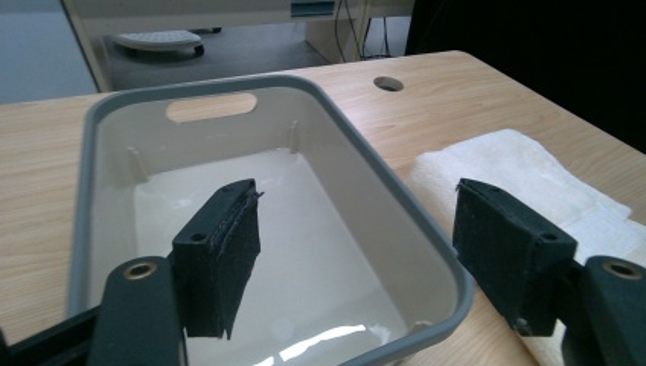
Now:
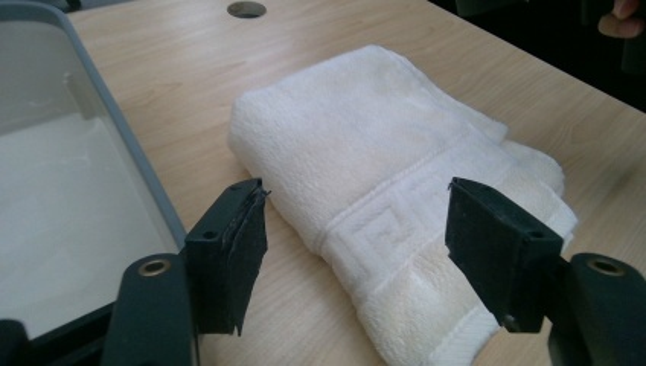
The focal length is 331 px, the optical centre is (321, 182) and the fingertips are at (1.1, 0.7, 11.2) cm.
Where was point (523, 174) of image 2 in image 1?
out of view
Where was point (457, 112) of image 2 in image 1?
[586, 191]
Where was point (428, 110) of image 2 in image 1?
[562, 186]
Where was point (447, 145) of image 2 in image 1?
[581, 215]
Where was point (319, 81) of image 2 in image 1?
[478, 152]
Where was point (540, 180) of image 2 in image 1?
out of view
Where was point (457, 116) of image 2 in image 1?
[586, 194]
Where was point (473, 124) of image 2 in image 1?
[600, 203]
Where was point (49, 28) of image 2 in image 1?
[302, 93]
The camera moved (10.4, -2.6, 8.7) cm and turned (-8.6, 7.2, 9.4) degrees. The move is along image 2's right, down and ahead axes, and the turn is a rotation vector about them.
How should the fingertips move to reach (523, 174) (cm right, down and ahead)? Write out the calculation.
In image 1: out of view, so can't triangulate
Depth ≈ 22.2 cm
Right of the camera ≈ 13.7 cm
Down from the camera ≈ -0.5 cm
Offset = (right, down, depth) − fingertips = (13.7, -0.5, 22.2) − (1.1, 0.7, 11.2) = (12.6, -1.2, 11.0) cm
Between the fingers? no
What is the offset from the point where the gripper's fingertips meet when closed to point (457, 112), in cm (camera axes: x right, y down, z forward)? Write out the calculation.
In image 1: (586, 191)
Lens distortion: small
With the camera's turn undone = (586, 191) rotated by (8.6, -7.2, -9.4) degrees = (522, 105)
Parallax in x = 522 − 457 = 65 px
Pixels from centre = 522 − 321 = 201 px
Depth = (focal length × move right − pixels from centre × move ahead) / parallax = (331 × 10.4 − 201 × 8.7) / 65 = (3442.4 − 1748.7) / 65 = 1693.7 / 65 = 26.1 cm
Right of the camera = (x − centre x) × depth / focal length = (457 − 321) × 26.1 / 331 = 10.7 cm
Down from the camera = (y − centre y) × depth / focal length = (112 − 182) × 26.1 / 331 = -5.5 cm
Offset = (right, down, depth) − fingertips = (10.7, -5.5, 26.1) − (1.1, 0.7, 11.2) = (9.6, -6.2, 14.9) cm
Between the fingers? no
